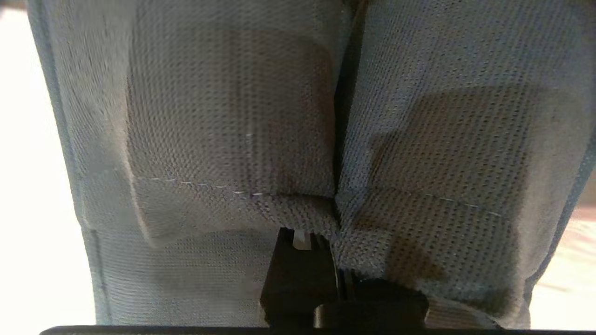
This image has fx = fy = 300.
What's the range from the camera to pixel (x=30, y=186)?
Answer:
~12.0 inches
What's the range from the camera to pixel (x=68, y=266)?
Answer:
~11.6 inches
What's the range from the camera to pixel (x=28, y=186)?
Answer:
~12.0 inches
